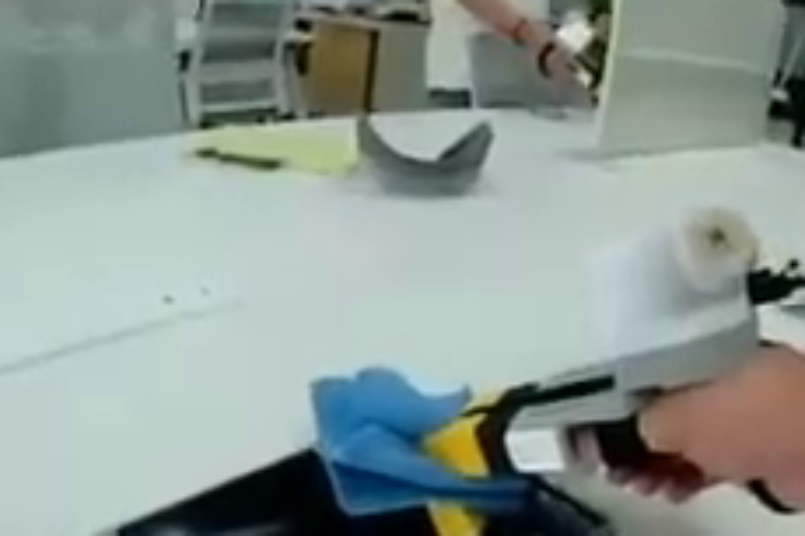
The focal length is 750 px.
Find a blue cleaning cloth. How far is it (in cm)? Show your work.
Pixel: (376, 418)
Edge pixels: (418, 391), (424, 503)
Span in the image = √((424 − 418)² + (503 − 391)²) = 112 px
Physical span ≈ 6.2 cm
Depth = focal length × physical span / span in the image = 750 × 6.2 / 112 = 41.5 cm
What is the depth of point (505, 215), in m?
0.876
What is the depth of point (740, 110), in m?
1.631
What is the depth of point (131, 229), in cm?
67.0
